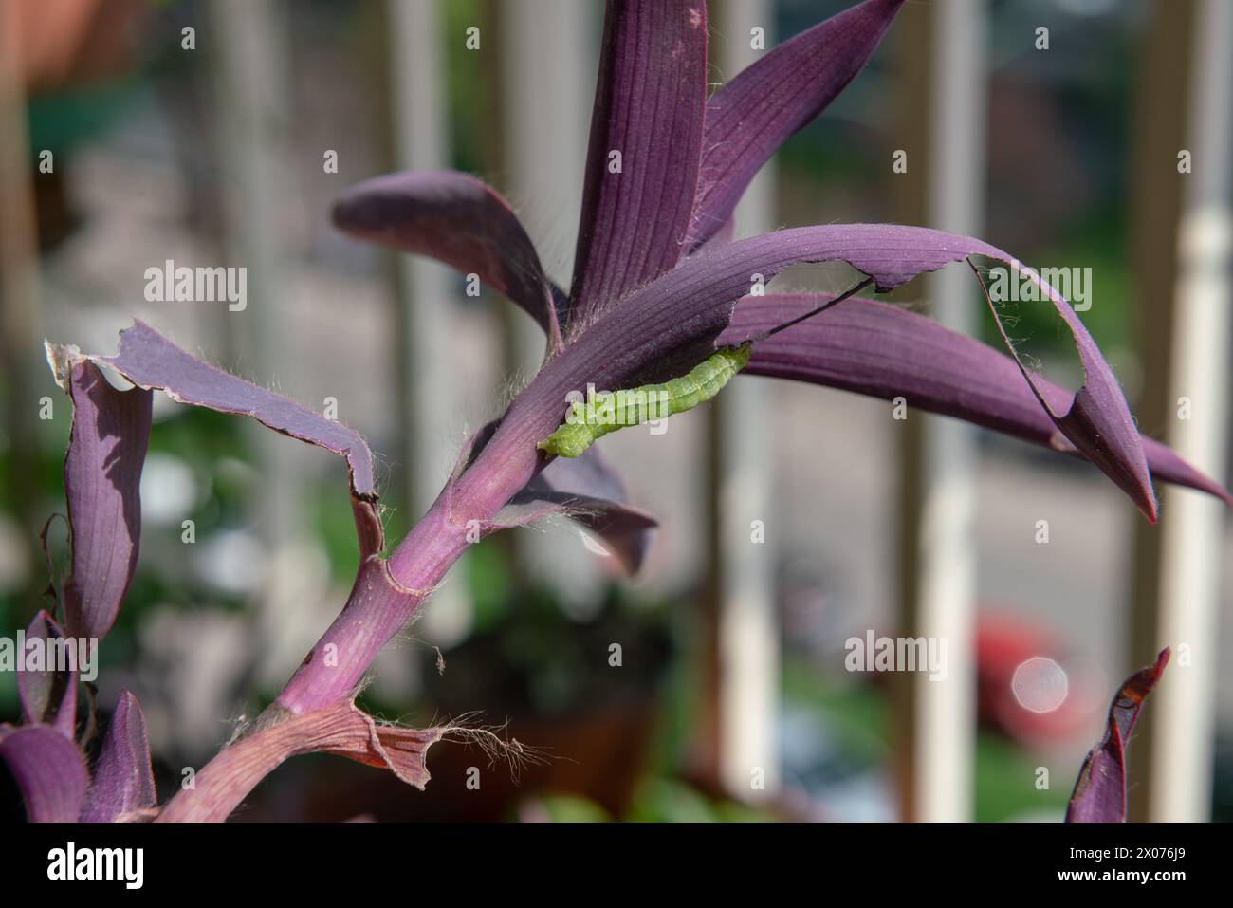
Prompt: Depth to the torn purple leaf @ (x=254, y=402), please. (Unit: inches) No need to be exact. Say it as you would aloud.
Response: Ten inches.

